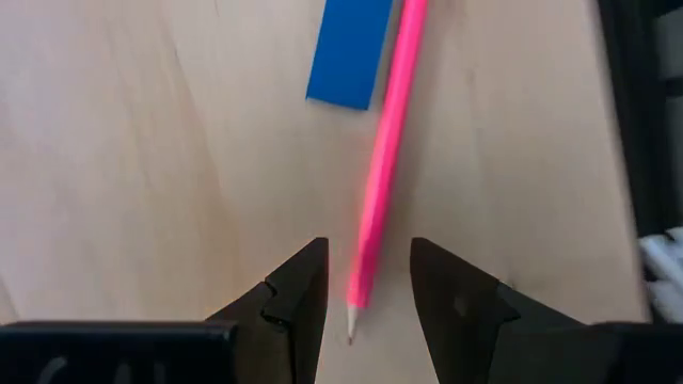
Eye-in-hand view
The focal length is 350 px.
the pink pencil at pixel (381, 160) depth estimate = 11.9 cm
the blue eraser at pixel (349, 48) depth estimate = 11.8 cm
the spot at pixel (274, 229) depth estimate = 12.3 cm
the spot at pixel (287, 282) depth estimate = 7.3 cm
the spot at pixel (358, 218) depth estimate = 12.6 cm
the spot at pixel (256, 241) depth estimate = 12.2 cm
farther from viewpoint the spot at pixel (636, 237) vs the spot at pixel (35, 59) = the spot at pixel (636, 237)
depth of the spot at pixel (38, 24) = 10.7 cm
